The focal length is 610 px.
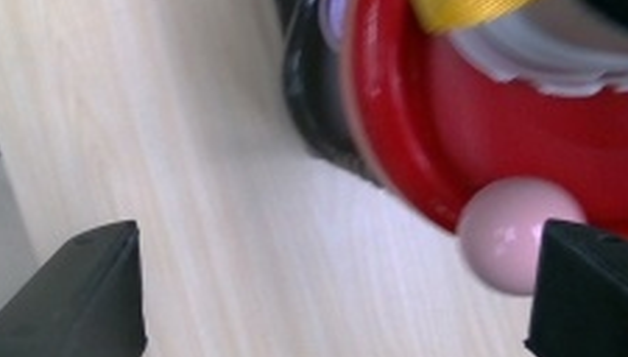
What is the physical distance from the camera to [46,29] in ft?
1.489

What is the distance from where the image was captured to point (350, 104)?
183 millimetres

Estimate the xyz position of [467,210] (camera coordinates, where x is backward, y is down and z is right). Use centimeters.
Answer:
(-16.3, 0.9, 4.0)

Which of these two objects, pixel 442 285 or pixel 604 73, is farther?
pixel 442 285

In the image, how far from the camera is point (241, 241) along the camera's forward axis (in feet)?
1.605

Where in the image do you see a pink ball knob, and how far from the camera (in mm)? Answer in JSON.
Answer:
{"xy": [506, 230], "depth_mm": 151}

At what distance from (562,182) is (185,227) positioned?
1.175ft

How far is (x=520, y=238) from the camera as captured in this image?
0.150m

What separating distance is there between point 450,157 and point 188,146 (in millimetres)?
328

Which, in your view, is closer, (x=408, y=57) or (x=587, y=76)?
(x=587, y=76)

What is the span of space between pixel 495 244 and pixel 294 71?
24.2cm

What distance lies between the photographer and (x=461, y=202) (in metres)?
0.178

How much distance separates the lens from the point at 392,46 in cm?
17.5

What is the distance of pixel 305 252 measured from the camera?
0.497 m

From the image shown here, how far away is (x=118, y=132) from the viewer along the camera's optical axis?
0.469m

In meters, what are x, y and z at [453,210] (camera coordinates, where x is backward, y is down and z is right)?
(-0.178, 0.010, 0.040)

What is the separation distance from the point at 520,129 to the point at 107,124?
368mm

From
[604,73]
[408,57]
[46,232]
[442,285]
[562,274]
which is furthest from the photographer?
[442,285]
